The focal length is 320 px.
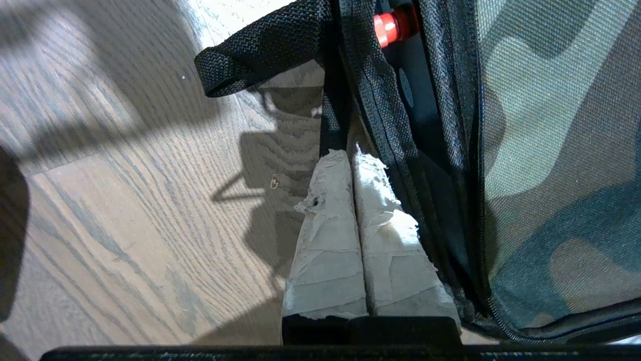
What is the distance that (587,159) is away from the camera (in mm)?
138

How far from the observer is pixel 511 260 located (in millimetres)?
166

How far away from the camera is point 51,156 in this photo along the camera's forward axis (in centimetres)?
29.1

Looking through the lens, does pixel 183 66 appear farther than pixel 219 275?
No

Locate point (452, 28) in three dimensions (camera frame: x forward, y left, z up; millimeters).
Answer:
(118, -49, 56)

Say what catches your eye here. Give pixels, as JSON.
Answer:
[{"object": "black strap", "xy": [261, 53]}]

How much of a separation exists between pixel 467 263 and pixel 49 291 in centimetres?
42.7

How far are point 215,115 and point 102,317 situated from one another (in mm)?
281

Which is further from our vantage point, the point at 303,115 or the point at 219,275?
the point at 219,275

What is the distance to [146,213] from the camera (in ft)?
1.053

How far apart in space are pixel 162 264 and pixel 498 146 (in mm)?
341

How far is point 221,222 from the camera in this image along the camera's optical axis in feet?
1.086

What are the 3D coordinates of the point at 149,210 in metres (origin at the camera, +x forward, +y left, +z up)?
(0.320, 0.171, -0.030)

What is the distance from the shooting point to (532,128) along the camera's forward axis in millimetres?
132

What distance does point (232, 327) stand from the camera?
1.272 ft

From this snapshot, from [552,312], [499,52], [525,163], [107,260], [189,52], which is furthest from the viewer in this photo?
[107,260]

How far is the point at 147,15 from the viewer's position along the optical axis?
254mm

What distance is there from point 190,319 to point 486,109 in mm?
386
